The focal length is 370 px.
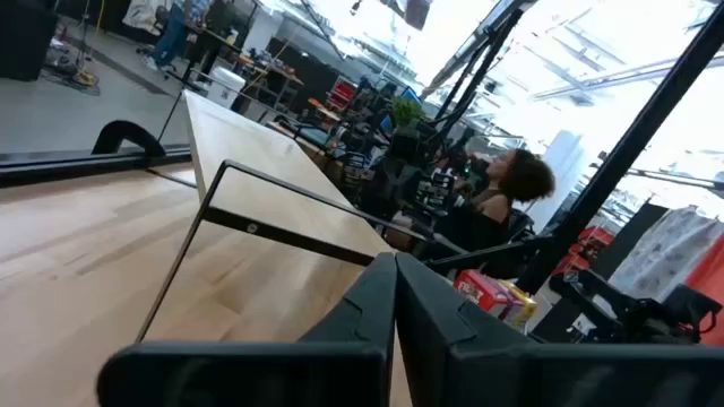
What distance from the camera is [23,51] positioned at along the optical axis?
261.3 cm

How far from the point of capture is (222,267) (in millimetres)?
462

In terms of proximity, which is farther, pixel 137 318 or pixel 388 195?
pixel 388 195

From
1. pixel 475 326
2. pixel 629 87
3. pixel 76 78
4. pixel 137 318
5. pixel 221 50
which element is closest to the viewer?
pixel 475 326

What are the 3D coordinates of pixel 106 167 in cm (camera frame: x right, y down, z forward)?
(-36.5, -5.4, 51.3)

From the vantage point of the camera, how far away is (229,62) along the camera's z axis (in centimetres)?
454.9

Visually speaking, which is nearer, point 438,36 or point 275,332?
point 275,332

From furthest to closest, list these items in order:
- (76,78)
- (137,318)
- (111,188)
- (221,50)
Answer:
(221,50) > (76,78) > (111,188) > (137,318)

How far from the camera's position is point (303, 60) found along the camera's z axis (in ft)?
14.695

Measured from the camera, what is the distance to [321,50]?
444.9 centimetres

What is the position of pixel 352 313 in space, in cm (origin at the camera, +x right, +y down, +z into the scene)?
(-0.2, 2.0, 6.8)

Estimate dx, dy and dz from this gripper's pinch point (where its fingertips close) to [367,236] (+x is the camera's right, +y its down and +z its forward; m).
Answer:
(-0.008, 0.012, 0.265)

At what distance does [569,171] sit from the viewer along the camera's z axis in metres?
4.264

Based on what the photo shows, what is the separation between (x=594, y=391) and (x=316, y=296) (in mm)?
505

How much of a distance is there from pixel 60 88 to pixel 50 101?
398 mm

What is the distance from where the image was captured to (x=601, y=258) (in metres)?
3.491

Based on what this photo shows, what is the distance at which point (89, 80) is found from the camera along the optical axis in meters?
3.320

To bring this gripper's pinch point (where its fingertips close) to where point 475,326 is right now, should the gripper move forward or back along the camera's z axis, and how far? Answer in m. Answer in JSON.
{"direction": "back", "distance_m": 0.046}

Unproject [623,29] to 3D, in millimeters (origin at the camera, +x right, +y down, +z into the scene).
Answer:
(2474, -1683, 3454)

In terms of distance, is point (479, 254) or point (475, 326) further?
point (479, 254)

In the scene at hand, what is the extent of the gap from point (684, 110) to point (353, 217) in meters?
4.176

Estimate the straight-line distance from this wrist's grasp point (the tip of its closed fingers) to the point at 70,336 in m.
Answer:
0.292

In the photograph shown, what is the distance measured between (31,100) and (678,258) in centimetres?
509.3

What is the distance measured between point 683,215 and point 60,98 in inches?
206.12

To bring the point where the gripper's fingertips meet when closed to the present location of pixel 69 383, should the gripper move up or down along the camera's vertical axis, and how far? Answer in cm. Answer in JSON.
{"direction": "down", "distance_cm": 10.0}

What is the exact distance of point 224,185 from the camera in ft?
0.950

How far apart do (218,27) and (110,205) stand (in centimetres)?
483.4
